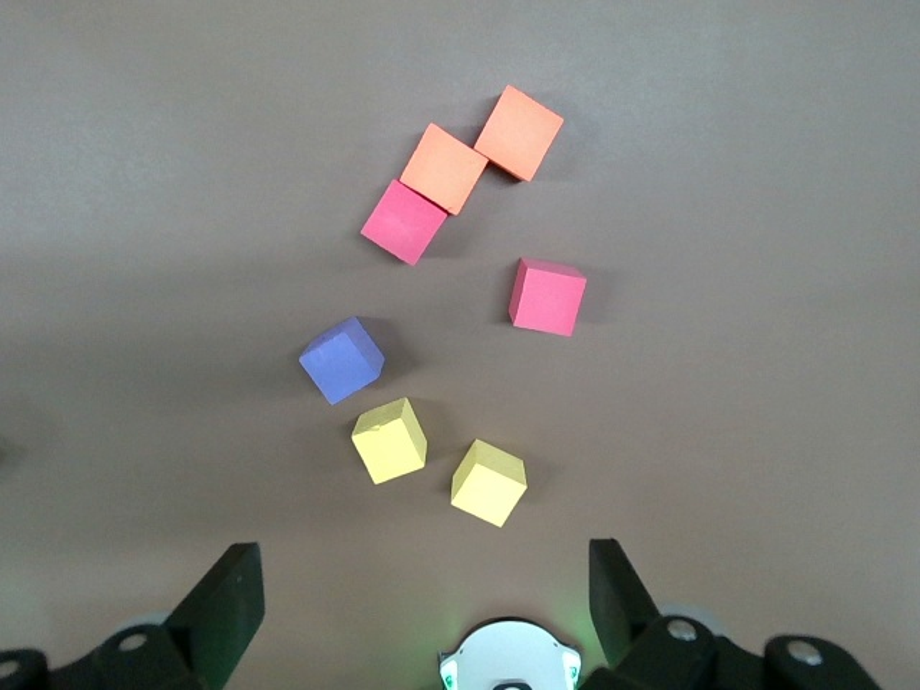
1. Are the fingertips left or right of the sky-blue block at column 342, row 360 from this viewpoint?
Right
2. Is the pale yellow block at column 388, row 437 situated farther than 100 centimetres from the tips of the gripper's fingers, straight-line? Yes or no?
No
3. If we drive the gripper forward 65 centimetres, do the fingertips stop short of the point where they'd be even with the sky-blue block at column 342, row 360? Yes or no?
No
